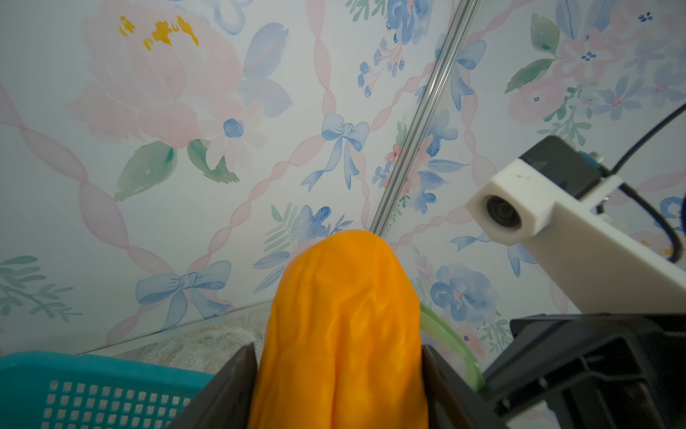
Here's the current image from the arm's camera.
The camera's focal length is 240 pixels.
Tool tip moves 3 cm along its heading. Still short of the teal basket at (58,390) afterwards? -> Yep
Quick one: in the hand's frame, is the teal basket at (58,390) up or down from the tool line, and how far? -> Down: 14.8 cm
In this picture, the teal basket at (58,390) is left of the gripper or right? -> Left
